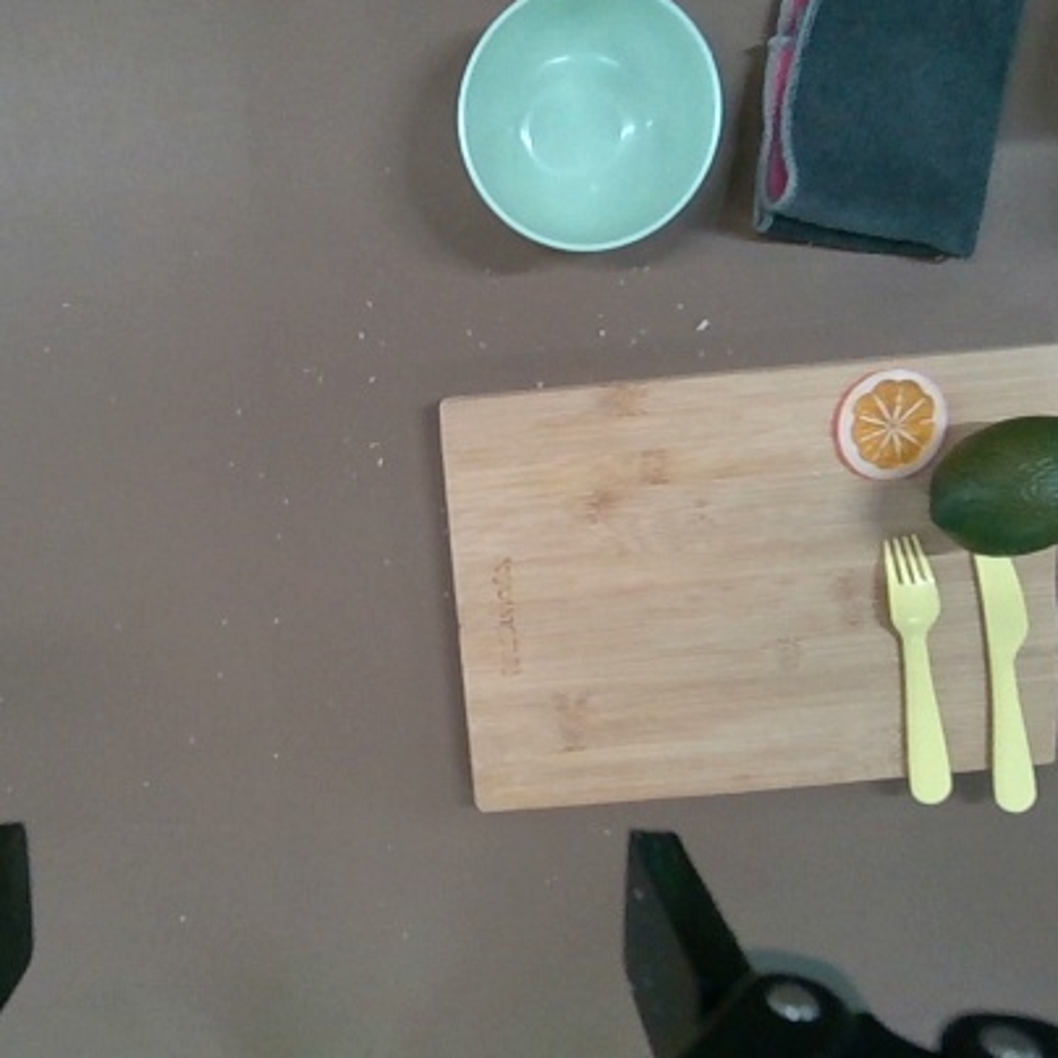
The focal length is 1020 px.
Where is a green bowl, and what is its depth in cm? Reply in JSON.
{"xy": [587, 103], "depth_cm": 49.4}
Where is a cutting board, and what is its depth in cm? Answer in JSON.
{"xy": [669, 540], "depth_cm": 54.0}
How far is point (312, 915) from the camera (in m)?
0.61
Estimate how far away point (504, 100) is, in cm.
48.4
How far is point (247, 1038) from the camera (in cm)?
63.1
